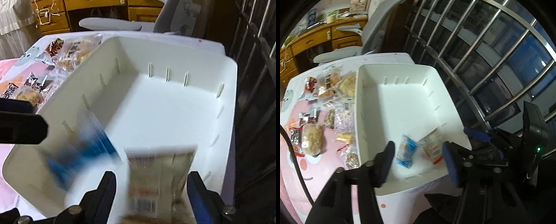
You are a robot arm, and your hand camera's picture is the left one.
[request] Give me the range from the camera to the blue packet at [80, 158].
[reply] About 267 mm.
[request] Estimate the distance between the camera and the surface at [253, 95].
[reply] About 425 mm.
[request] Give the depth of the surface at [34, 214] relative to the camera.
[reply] About 213 mm.
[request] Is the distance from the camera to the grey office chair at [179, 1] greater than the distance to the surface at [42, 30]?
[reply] No.
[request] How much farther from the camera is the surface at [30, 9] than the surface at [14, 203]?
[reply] About 978 mm.
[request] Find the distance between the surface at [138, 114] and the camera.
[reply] About 315 mm.
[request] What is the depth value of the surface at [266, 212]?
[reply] About 238 mm.
